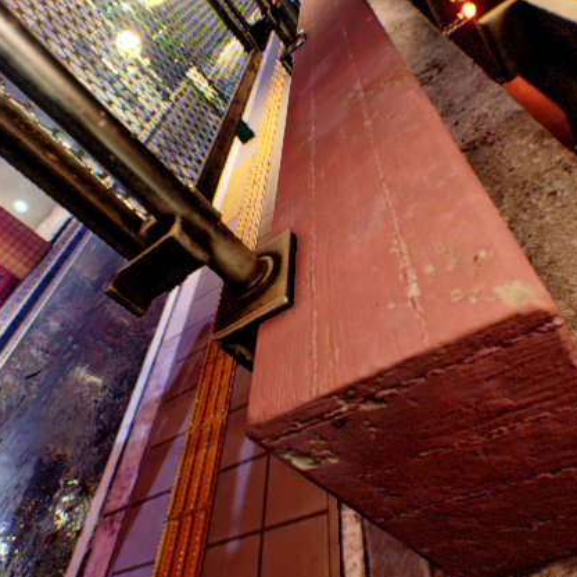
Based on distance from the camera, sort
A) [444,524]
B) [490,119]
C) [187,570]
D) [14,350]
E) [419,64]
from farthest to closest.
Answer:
1. [14,350]
2. [419,64]
3. [490,119]
4. [187,570]
5. [444,524]

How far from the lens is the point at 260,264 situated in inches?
36.7

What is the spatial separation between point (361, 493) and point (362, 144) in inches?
32.2

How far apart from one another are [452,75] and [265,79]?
6.59 meters

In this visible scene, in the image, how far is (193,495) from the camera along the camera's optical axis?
226 cm

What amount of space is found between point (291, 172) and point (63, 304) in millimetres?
8114

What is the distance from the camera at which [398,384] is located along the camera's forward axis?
0.64 metres

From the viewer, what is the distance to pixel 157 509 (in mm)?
2375

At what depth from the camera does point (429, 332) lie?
1.97ft

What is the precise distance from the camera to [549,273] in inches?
57.5

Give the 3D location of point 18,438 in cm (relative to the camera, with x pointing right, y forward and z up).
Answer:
(-307, 511, -171)

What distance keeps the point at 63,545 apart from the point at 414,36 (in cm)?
490

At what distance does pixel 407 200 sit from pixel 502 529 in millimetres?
726

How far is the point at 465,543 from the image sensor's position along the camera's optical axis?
0.99 m

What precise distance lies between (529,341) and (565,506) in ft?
1.70

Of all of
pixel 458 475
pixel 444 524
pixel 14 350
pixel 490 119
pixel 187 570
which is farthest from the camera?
pixel 14 350

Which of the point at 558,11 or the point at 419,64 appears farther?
the point at 419,64

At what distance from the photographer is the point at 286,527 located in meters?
1.78

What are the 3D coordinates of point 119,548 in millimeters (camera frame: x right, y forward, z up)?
(-889, 2367, -1375)

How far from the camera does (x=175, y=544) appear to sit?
2.11 m

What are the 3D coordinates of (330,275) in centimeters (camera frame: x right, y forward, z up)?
(8, 84, 3)

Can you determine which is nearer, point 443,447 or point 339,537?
point 443,447

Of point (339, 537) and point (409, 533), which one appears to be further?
point (339, 537)
